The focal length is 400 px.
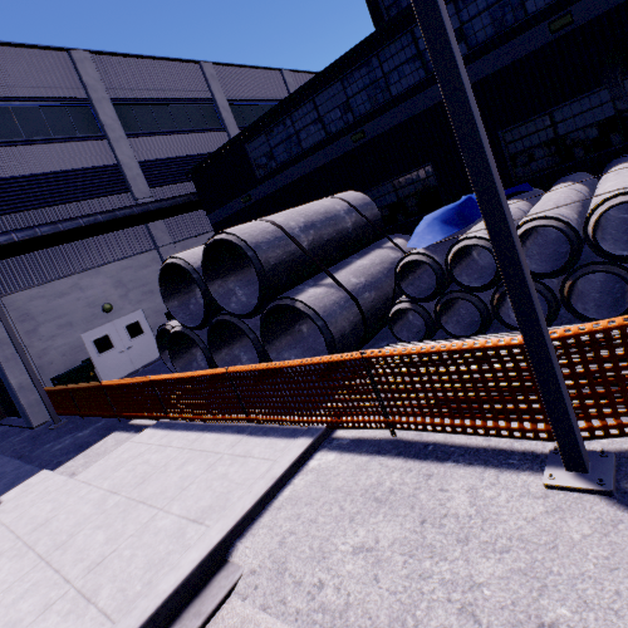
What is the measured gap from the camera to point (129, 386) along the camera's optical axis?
1008 cm

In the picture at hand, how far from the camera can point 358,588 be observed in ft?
11.9

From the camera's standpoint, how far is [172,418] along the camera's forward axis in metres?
9.31

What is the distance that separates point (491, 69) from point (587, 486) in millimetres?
10928

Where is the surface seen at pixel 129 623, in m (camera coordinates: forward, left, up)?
(3.97, 1.79, -2.98)

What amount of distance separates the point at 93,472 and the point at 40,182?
46.3 feet

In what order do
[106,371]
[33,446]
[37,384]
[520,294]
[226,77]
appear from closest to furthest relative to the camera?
[520,294] < [33,446] < [37,384] < [106,371] < [226,77]

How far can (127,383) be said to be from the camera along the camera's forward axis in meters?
10.1

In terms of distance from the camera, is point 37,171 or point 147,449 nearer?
point 147,449

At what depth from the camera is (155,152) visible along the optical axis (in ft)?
68.0

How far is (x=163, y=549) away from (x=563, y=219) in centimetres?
723

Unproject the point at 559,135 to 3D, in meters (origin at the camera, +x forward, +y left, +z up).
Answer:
(10.55, -6.40, 4.71)

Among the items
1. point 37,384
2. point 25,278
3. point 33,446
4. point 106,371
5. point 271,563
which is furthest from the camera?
point 106,371

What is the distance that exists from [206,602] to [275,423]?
3.06 metres

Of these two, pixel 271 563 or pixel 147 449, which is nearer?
pixel 271 563

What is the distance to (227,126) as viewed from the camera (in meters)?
24.6

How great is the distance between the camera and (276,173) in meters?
15.9

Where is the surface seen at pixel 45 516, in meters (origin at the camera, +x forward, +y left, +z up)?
(7.01, 4.68, -3.51)

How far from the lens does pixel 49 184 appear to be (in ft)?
54.7

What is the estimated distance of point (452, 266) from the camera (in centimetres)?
751

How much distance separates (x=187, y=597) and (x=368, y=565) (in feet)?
6.54

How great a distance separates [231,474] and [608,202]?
6.72 meters
